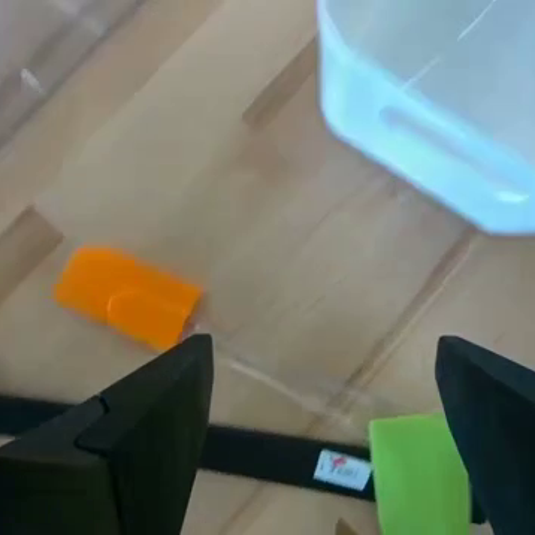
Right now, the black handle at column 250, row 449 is 0.121 meters from the gripper tips.
